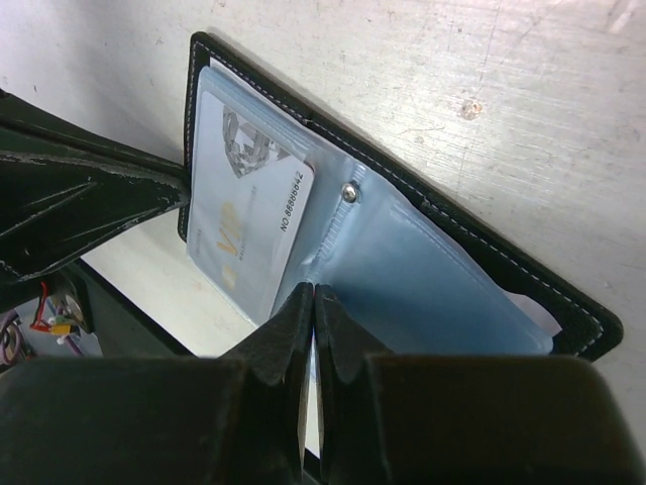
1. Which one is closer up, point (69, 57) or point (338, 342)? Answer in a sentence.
Of point (69, 57) and point (338, 342), the one in front from the camera's view is point (338, 342).
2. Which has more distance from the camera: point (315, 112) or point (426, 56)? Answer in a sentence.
Comparing how far point (426, 56) and point (315, 112) are from the camera, the farther is point (315, 112).
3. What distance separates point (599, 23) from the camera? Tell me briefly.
The image puts point (599, 23) at a depth of 7.5 centimetres.
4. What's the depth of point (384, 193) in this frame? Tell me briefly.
Point (384, 193) appears at a camera distance of 11.5 centimetres.
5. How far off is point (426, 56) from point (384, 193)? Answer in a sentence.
In the real scene, point (384, 193) and point (426, 56) are separated by 3.7 centimetres, point to point.
